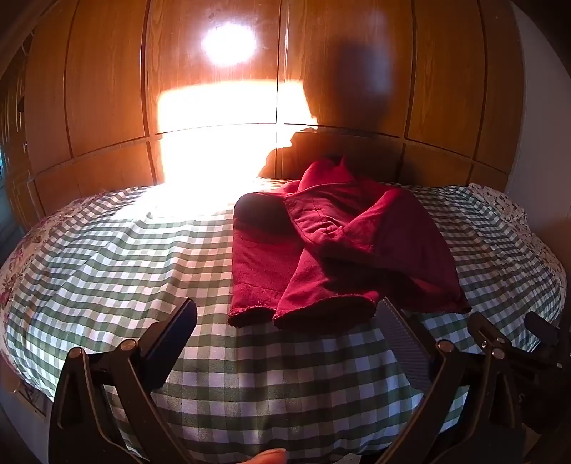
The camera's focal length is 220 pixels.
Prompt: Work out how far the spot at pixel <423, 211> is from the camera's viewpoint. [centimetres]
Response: 27.0

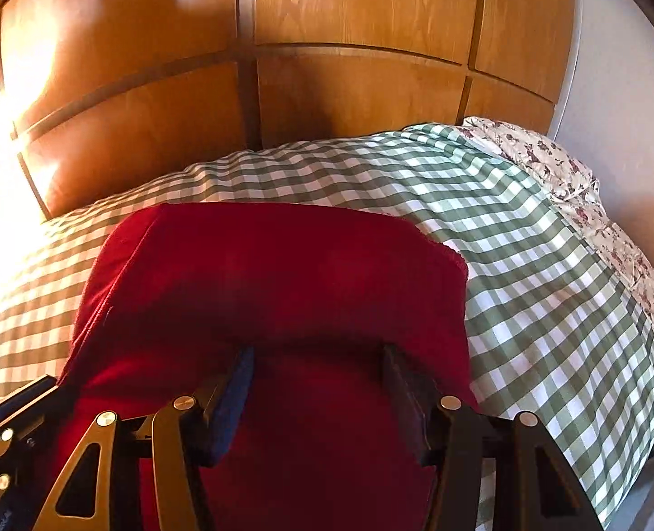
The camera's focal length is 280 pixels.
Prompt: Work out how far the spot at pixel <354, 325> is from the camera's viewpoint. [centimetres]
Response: 9.7

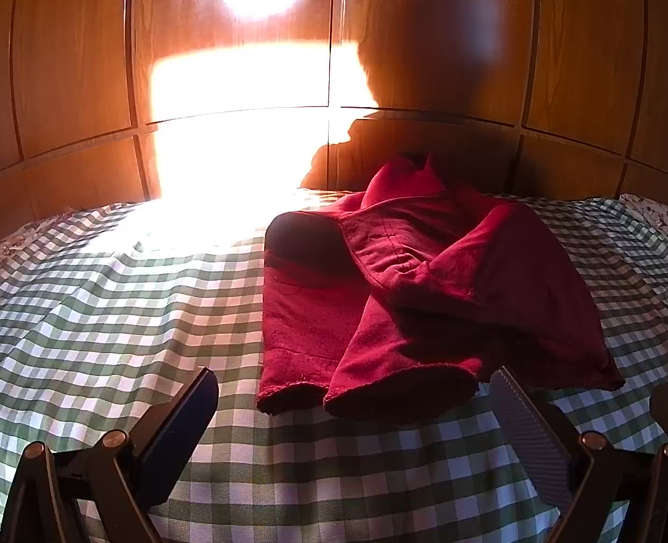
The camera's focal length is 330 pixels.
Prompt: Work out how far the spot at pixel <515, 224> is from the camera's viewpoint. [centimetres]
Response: 25.5

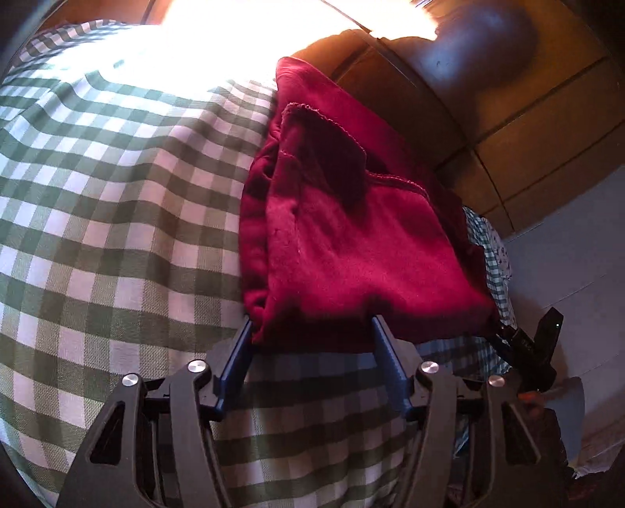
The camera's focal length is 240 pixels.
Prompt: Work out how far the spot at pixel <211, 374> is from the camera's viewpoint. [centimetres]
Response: 7.4

